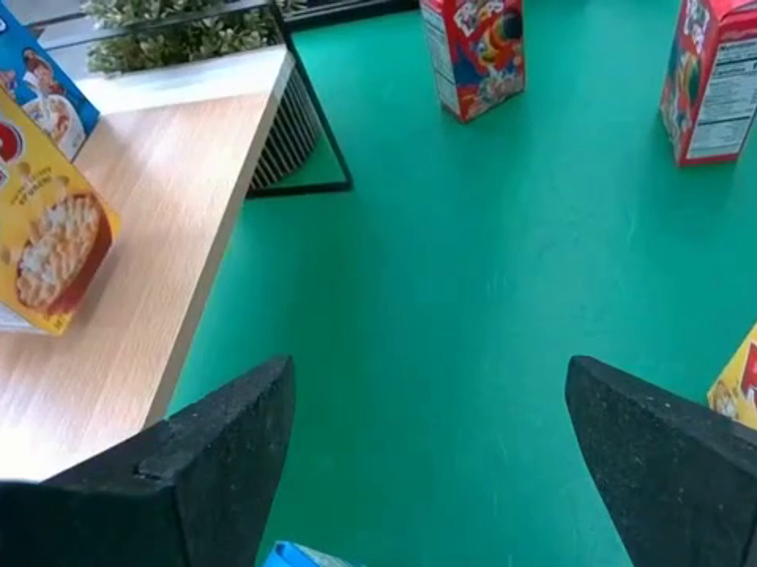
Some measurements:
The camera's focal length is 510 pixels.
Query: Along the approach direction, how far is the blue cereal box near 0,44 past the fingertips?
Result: 0.226 metres or so.
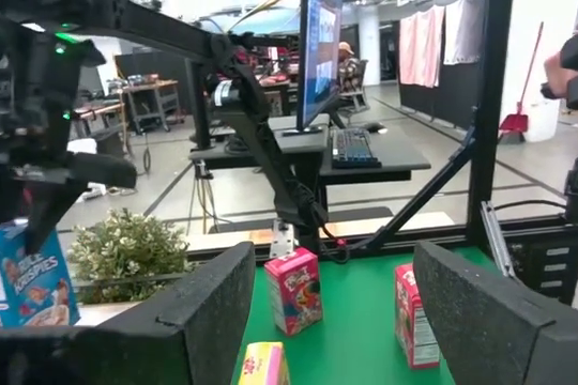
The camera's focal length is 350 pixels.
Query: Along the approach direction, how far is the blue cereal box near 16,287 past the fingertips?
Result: 0.168 metres or so.
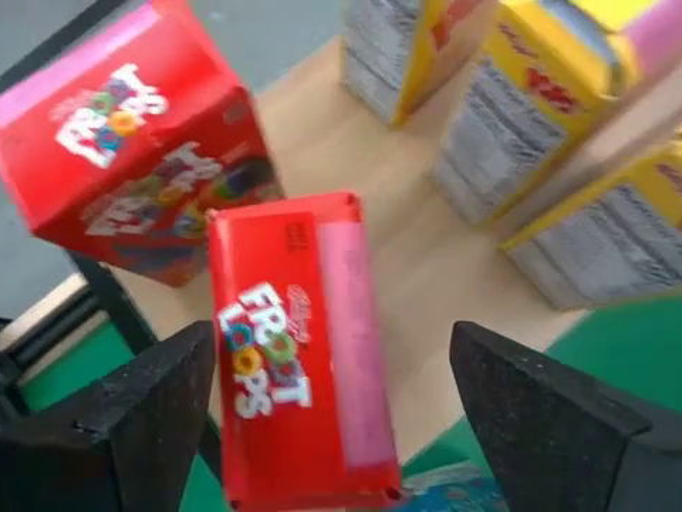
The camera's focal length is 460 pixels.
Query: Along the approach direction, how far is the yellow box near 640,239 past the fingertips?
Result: 0.036 metres or so.
